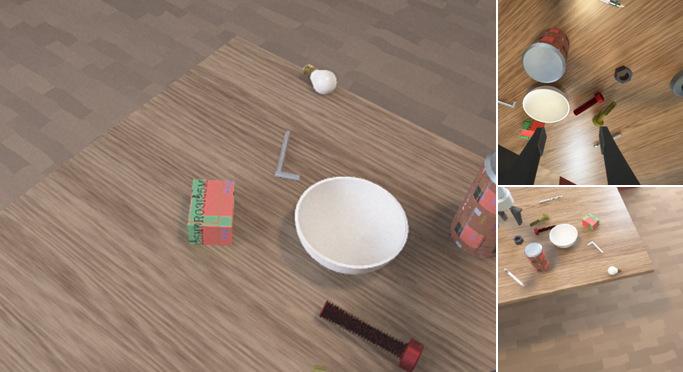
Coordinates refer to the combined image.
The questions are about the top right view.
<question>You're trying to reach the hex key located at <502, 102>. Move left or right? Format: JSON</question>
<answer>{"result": "left"}</answer>
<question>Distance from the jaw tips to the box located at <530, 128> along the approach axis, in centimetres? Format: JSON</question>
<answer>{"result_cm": 18.9}</answer>
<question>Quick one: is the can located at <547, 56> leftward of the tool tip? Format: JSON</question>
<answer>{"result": true}</answer>
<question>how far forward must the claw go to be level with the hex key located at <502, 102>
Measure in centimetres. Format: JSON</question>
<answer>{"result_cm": 21.4}</answer>
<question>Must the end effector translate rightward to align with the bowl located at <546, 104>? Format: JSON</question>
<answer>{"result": false}</answer>
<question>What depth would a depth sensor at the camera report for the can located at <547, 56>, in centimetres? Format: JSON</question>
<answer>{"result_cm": 17.7}</answer>
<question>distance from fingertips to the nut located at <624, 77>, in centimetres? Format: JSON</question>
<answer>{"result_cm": 25.8}</answer>
